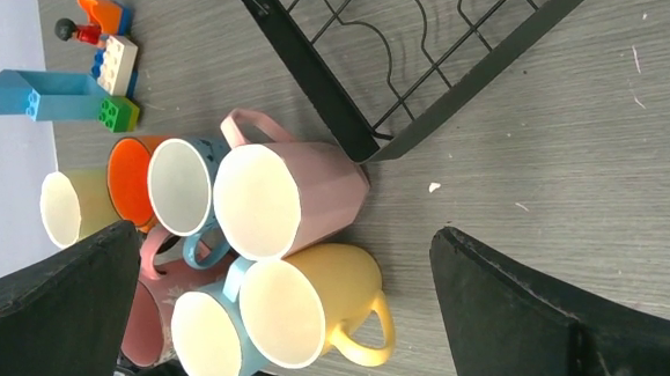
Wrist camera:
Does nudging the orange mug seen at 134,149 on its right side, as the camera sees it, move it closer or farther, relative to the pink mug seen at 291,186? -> Farther
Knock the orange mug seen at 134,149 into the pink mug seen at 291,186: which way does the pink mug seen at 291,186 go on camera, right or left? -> Right
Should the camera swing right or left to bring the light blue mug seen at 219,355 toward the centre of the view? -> Left
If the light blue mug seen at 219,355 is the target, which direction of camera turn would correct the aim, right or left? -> Left
